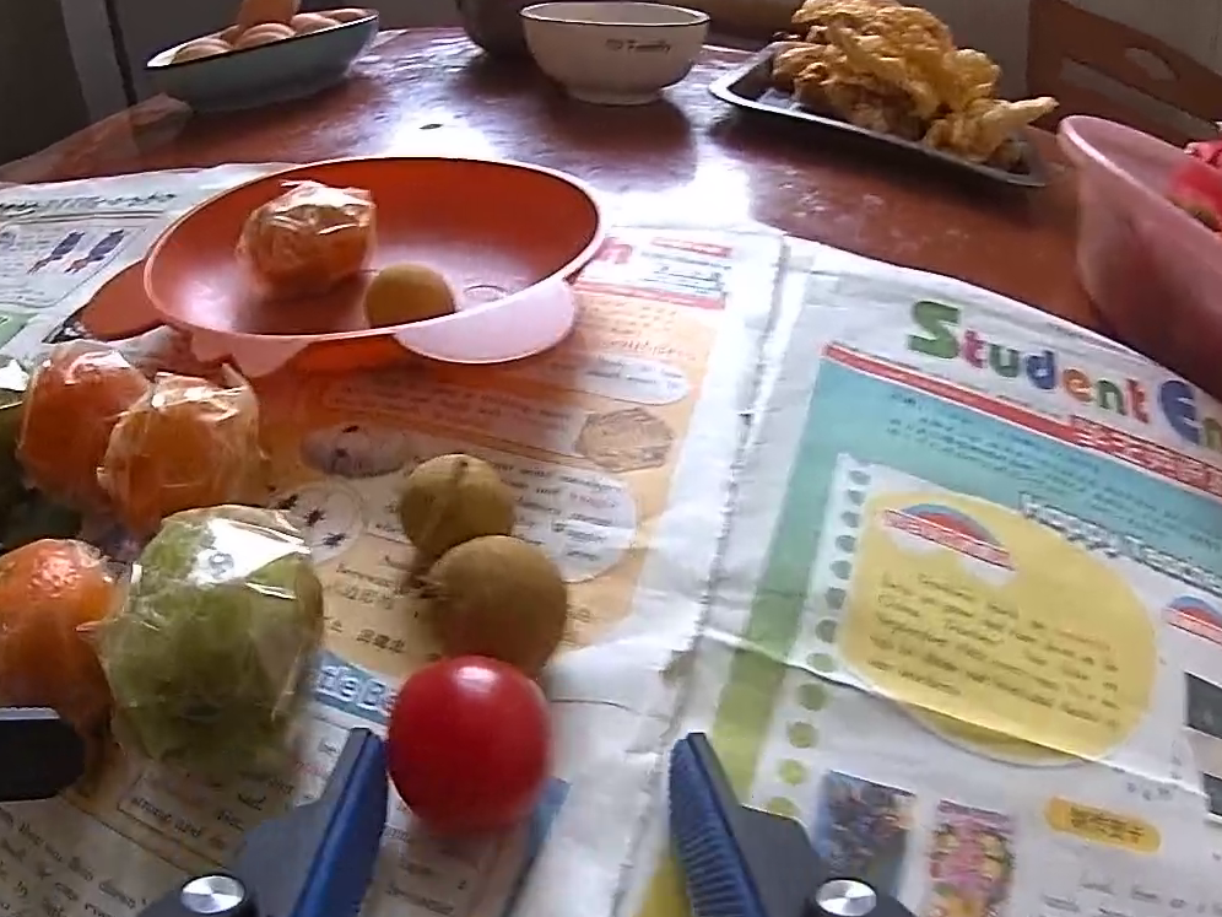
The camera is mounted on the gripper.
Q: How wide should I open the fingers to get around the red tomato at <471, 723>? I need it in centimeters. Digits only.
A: 2.5
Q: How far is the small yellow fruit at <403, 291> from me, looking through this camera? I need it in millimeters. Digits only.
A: 197
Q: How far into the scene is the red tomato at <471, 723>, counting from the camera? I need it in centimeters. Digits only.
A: 11.3
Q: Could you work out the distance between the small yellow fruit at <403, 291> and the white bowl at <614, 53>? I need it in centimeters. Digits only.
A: 27.6
